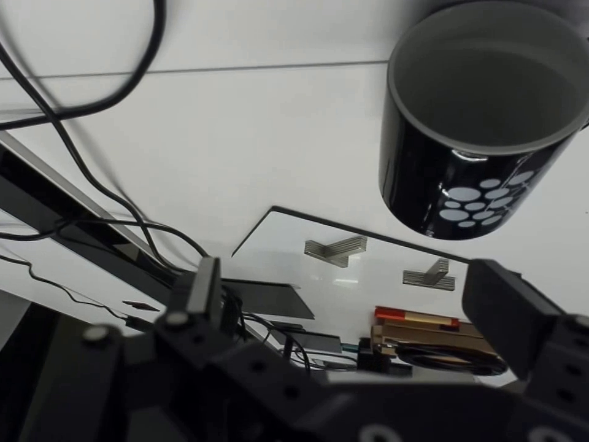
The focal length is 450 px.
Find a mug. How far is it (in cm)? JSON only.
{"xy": [500, 85], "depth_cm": 21.9}
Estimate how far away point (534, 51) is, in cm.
20.7
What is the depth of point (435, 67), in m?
0.224
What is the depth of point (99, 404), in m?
0.086
